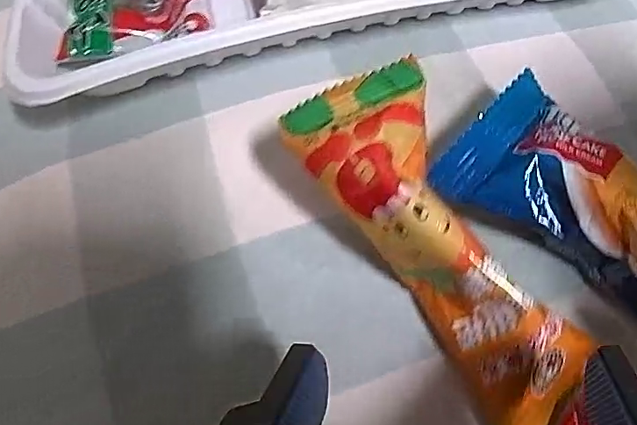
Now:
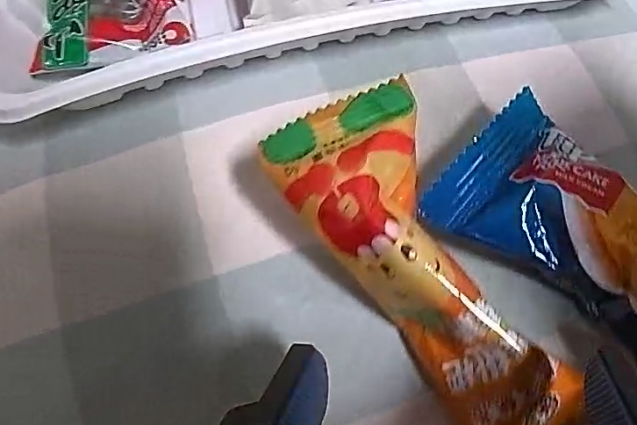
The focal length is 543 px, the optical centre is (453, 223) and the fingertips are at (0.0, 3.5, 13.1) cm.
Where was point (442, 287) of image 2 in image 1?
[452, 246]
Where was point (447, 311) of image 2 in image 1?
[456, 268]
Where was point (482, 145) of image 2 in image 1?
[486, 122]
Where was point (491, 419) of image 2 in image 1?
[500, 373]
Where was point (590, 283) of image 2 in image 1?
[592, 248]
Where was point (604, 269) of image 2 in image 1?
[604, 233]
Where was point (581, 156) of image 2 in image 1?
[580, 130]
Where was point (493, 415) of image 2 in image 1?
[501, 370]
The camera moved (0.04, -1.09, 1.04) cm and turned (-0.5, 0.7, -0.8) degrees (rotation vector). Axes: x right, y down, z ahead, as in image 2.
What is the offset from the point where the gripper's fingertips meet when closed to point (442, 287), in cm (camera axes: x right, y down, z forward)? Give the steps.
Same point in image 1: (452, 246)
Lens distortion: small
Corrected for the turn = (452, 246) rotated by (0.5, -0.7, 0.8) degrees = (445, 241)
Disparity in y = 241 - 287 = -46 px
Pixels from centre = 241 - 223 = 18 px
Depth = (focal length × move down - pixels from centre × move ahead) / disparity = (543 × (-1.09) - 18 × 1.04) / (-46) = (-591.87 - 18.72) / (-46) = -610.59 / (-46) = 13.3 cm
Right of the camera = (x - centre x) × depth / focal length = (442 - 453) × 13.3 / 543 = -0.3 cm
Down from the camera = (y - centre y) × depth / focal length = (287 - 223) × 13.3 / 543 = 1.6 cm
From the fingertips = (right, down, depth) - fingertips = (-0.3, 1.6, 13.3) - (0.0, 3.5, 13.1) = (-0.3, -1.9, 0.2) cm
Between the fingers? maybe
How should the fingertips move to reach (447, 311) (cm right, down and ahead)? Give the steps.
Same point in image 1: (456, 268)
Lens distortion: small
Corrected for the turn = (456, 268) rotated by (0.5, -0.7, 0.8) degrees = (449, 263)
Disparity in y = 263 - 311 = -48 px
Pixels from centre = 263 - 223 = 40 px
Depth = (focal length × move down - pixels from centre × move ahead) / disparity = (543 × (-1.09) - 40 × 1.04) / (-48) = (-591.87 - 41.6) / (-48) = -633.47 / (-48) = 13.2 cm
Right of the camera = (x - centre x) × depth / focal length = (447 - 453) × 13.2 / 543 = -0.1 cm
Down from the camera = (y - centre y) × depth / focal length = (311 - 223) × 13.2 / 543 = 2.1 cm
From the fingertips = (right, down, depth) - fingertips = (-0.1, 2.1, 13.2) - (0.0, 3.5, 13.1) = (-0.1, -1.4, 0.1) cm
Between the fingers? maybe
